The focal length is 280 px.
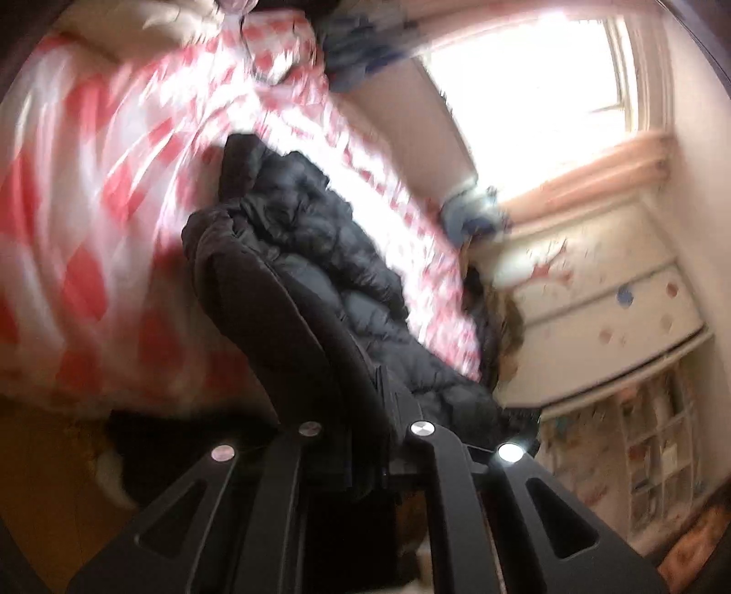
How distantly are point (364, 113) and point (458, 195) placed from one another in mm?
761

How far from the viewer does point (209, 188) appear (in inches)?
13.14

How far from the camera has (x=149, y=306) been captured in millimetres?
199

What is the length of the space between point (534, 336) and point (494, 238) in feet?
2.46

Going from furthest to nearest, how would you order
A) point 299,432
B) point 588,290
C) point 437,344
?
1. point 588,290
2. point 437,344
3. point 299,432

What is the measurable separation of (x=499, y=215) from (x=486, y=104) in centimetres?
71.5

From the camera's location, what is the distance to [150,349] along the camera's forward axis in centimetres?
19.5

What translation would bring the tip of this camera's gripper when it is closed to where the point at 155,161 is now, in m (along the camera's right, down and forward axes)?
(-0.233, -0.195, 0.083)

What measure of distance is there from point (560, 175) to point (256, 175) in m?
1.78

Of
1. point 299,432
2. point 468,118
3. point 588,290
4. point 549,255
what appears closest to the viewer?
point 299,432

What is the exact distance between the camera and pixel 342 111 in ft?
3.15

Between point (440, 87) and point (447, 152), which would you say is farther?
point (447, 152)

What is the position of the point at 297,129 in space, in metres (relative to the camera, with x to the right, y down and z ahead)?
(-0.194, -0.498, 0.660)

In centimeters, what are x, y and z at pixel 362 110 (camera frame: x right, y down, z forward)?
(-1.5, -92.9, 109.8)

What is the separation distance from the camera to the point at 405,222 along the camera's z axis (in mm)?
1210

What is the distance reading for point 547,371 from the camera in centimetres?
154.0

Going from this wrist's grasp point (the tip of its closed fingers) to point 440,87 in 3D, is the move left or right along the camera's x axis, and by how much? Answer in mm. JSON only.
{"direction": "right", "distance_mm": 357}

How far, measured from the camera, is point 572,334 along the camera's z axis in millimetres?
1515

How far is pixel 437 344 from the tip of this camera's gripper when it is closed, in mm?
920

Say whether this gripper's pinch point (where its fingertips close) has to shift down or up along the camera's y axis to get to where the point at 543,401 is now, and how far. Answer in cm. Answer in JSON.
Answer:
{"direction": "down", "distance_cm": 58.1}

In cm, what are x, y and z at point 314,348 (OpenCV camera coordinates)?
(-1.8, 1.5, 9.5)

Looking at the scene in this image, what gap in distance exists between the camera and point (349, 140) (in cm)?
90.7

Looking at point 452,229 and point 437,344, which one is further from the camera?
point 452,229

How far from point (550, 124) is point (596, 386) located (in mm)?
1639

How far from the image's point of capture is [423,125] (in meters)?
1.19

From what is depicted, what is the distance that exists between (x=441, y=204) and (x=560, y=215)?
90.5 centimetres
